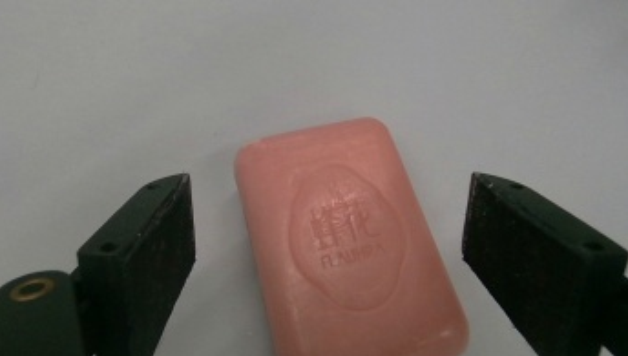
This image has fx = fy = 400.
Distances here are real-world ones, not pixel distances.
straight-line distance the spot at (314, 88) to the spot at (528, 254): 11.3 centimeters.
straight-line distance the spot at (205, 305) to the spot at (347, 325): 5.2 centimeters.
straight-line distance the spot at (243, 128) to the spot at (457, 256): 9.4 centimeters.
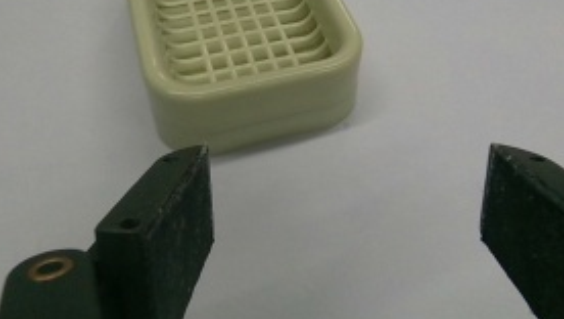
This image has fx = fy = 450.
straight-line distance the spot at (385, 250) to the spot at (119, 295): 10.8 centimeters.
straight-line distance the spot at (430, 43) to the spot at (303, 101): 8.9 centimeters.
straight-line distance the spot at (276, 309) to the spot at (15, 27): 18.7 centimeters.
